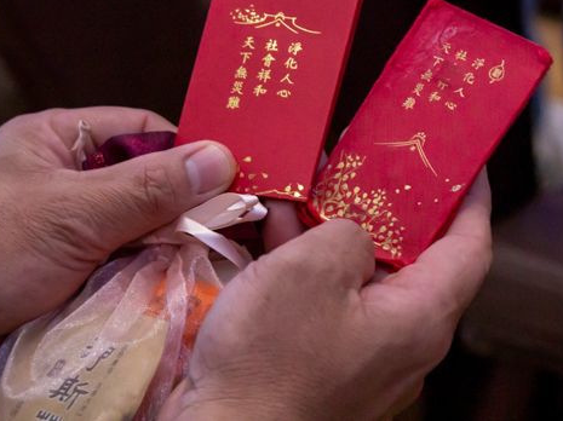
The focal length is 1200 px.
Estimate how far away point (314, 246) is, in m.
0.457
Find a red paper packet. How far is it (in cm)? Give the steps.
Position in the image: (428, 130)
Opposite edges: (362, 226), (498, 28)
Apparent size = sqrt((498 - 362)^2 + (226 - 28)^2) = 240 px
Physical size ≈ 9.7 cm
Depth = focal length * physical size / apparent size = 1200 * 9.7 / 240 = 48.5 cm
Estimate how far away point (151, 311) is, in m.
0.493
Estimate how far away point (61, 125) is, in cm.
54.9
